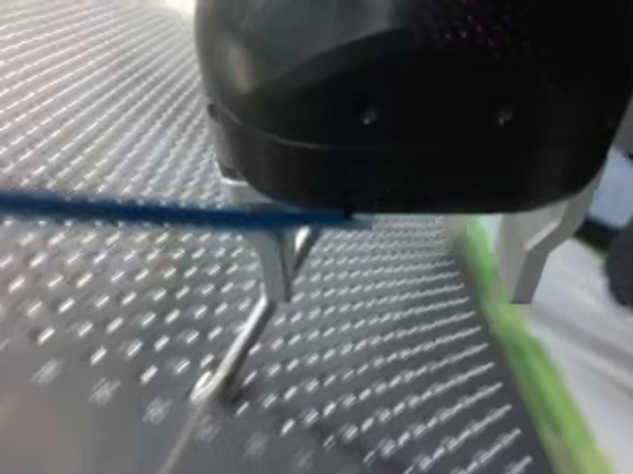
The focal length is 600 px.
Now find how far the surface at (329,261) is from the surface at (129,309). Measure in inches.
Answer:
My estimate is 6 inches.
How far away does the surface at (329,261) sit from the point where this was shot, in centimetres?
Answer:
The surface at (329,261) sits about 40 centimetres away.
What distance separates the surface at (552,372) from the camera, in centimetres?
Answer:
Maybe 43 centimetres.
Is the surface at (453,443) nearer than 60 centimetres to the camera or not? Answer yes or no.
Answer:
Yes
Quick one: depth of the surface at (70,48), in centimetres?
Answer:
Maybe 50 centimetres.
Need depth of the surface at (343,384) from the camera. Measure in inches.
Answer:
It's 11 inches away.
